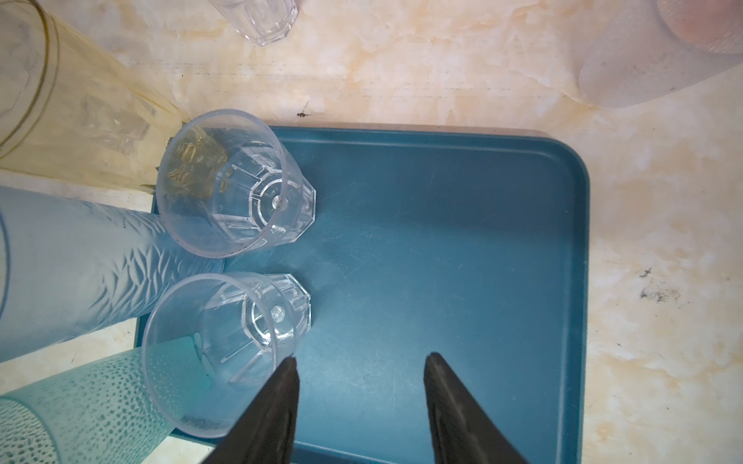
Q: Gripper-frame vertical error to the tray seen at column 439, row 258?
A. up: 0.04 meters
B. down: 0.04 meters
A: B
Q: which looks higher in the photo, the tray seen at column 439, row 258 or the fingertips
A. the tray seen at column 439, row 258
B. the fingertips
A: A
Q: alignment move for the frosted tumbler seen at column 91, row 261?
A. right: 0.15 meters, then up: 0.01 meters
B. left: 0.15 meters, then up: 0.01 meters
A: B
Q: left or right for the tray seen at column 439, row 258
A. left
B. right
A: B
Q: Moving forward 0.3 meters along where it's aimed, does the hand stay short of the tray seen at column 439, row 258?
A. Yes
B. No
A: B
